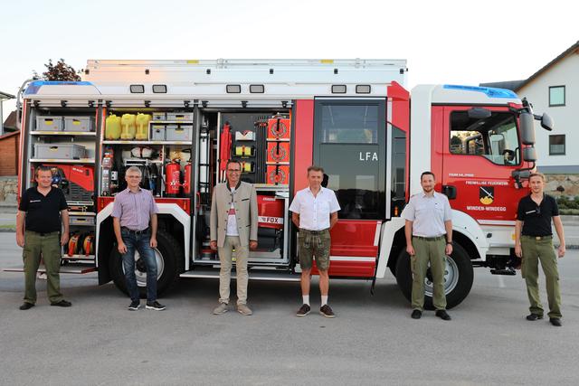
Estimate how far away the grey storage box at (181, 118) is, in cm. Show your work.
Endpoints: (166, 116), (192, 117)
Actual size ≈ 37.9 cm
Size in the image = √((192 − 166)² + (117 − 116)²) = 26 px
Focal length ≈ 510 px
Depth = focal length × actual size / size in the image = 510 × 37.9 / 26 = 743.4 cm
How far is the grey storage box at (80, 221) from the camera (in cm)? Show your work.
Endpoints: (69, 220), (94, 221)
Actual size ≈ 36.2 cm
Size in the image = √((94 − 69)² + (221 − 220)²) = 25 px
Depth = focal length × actual size / size in the image = 510 × 36.2 / 25 = 738.5 cm
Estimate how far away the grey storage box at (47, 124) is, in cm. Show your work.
Endpoints: (35, 123), (62, 123)
Actual size ≈ 40.1 cm
Size in the image = 62 − 35 = 27 px
Depth = focal length × actual size / size in the image = 510 × 40.1 / 27 = 757.4 cm
